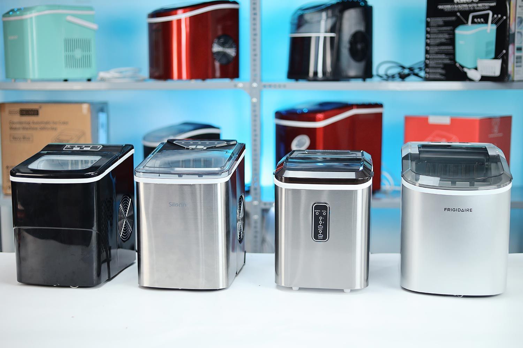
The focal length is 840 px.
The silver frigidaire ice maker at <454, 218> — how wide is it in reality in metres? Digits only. 0.23
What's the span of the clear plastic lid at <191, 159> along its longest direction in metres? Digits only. 0.24
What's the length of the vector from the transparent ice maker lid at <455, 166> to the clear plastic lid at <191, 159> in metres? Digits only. 0.60
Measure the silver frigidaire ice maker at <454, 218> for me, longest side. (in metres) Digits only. 0.33
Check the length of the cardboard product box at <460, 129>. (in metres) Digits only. 0.35
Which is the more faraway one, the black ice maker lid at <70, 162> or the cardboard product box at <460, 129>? cardboard product box
